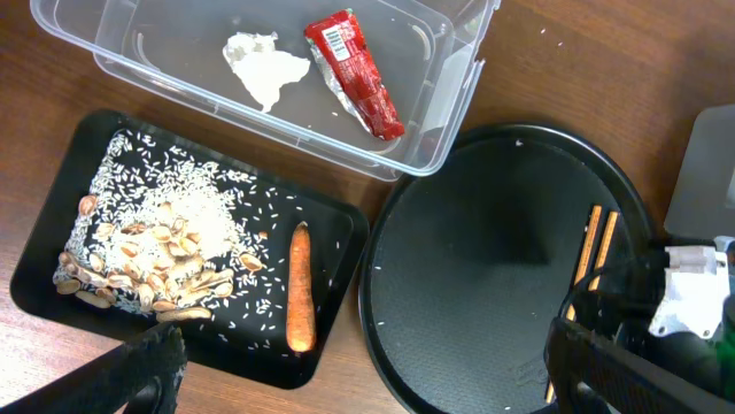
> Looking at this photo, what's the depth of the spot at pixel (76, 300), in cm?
About 34.7 cm from the camera.
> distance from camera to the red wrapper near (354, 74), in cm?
Maybe 37.4 cm.
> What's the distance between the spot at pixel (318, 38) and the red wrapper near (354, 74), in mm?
That's roughly 49 mm.
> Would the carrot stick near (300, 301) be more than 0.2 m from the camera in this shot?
Yes.
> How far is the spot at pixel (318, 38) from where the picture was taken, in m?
It's roughly 0.368 m from the lens.
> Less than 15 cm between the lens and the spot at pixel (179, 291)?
No.
